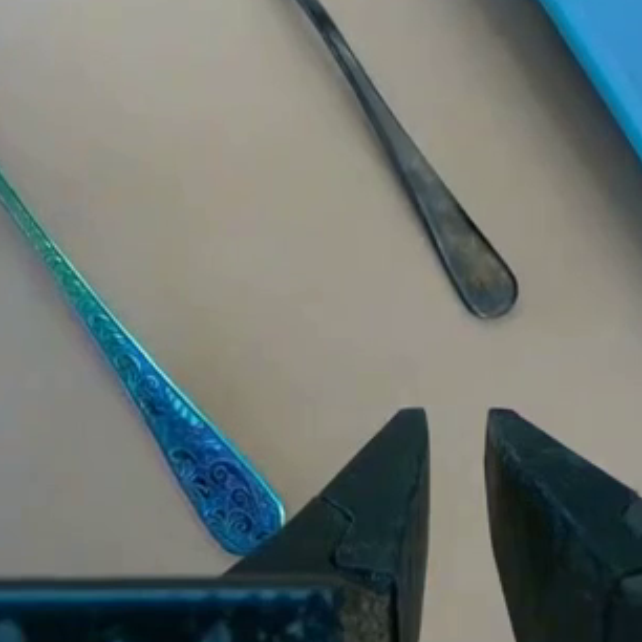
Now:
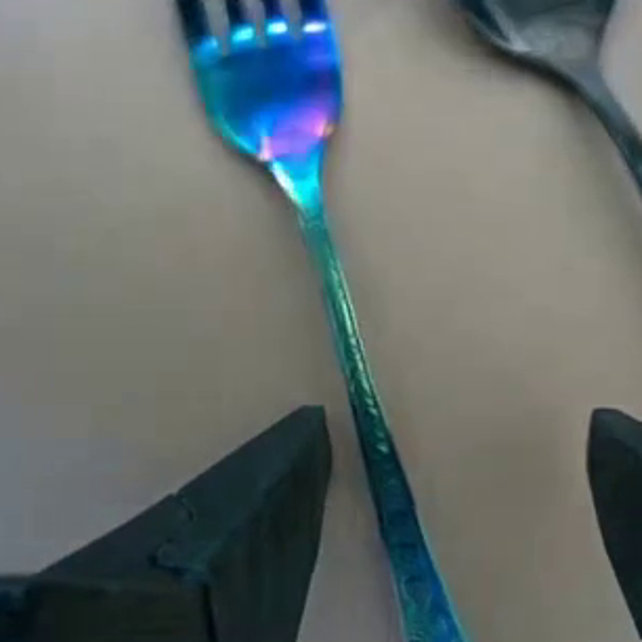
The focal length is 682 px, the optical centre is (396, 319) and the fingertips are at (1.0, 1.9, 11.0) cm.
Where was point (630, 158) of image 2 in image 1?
[318, 24]
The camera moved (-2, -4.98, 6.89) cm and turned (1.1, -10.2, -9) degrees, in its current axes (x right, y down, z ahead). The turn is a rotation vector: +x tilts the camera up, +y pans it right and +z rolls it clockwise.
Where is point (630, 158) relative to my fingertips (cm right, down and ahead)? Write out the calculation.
In image 1: (318, 24)
Lens distortion: small
Without the rotation = (318, 24) rotated by (-1.1, 10.2, 9) degrees = (485, 40)
Shift in x = 485 - 630 = -145 px
Pixels from centre = 485 - 396 = 89 px
Depth = (focal length * move right - pixels from centre * move ahead) / shift = (682 * (-2) - 89 * 6.89) / (-145) = (-1364 - 613.21) / (-145) = -1977.21 / (-145) = 13.6 cm
Right of the camera = (x - centre x) * depth / focal length = (630 - 396) * 13.6 / 682 = 4.7 cm
Down from the camera = (y - centre y) * depth / focal length = (158 - 319) * 13.6 / 682 = -3.2 cm
From the fingertips = (right, down, depth) - fingertips = (4.7, -3.2, 13.6) - (1.0, 1.9, 11.0) = (3.7, -5.1, 2.6) cm
Between the fingers? no
